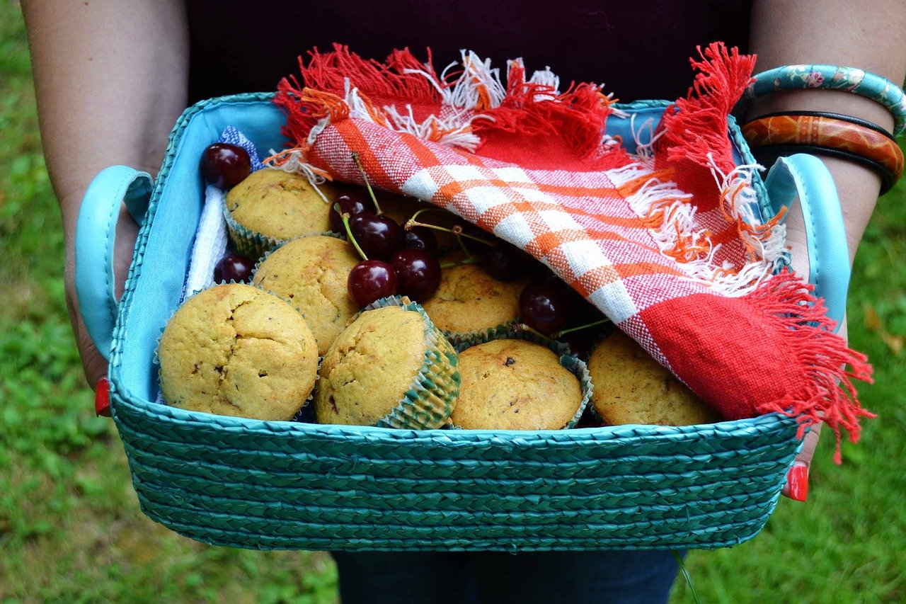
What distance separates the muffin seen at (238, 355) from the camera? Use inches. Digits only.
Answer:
19.8
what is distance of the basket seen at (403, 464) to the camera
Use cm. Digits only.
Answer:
47.7
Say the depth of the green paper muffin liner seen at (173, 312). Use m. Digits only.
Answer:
0.554
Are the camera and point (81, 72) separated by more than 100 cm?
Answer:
No.
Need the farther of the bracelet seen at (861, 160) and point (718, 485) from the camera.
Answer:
bracelet seen at (861, 160)
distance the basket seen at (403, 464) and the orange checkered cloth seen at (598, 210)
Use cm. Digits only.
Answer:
17.0
